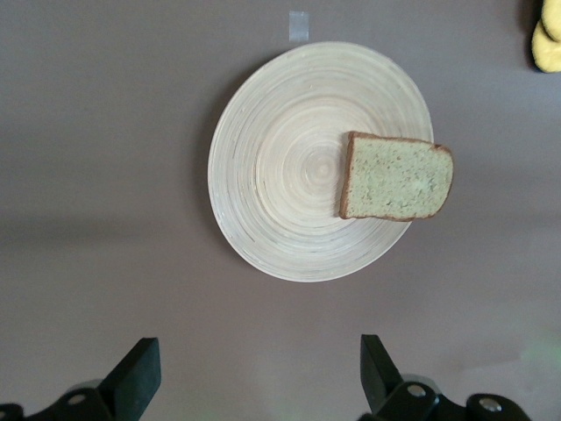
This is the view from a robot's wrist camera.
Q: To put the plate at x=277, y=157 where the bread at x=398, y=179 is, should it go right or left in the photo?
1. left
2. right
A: 2. right
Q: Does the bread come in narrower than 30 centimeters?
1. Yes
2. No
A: 1. Yes
